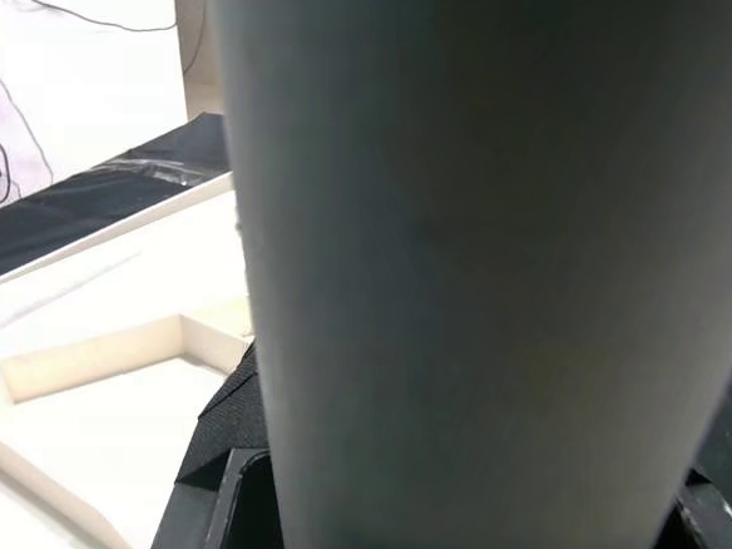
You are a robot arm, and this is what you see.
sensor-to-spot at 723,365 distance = 55 millimetres.
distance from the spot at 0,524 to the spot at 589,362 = 281 millimetres.
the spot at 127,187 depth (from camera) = 547 millimetres.
